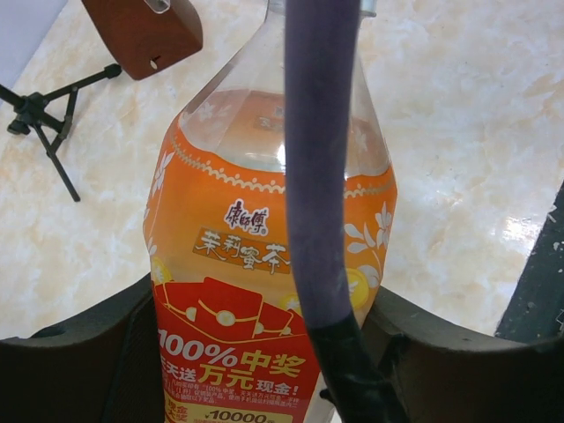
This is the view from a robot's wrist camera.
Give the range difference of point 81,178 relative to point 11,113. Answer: -3.3 in
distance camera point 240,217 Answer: 3.3 in
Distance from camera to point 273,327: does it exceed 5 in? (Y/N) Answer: N
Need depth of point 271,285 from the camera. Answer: 3.4 in
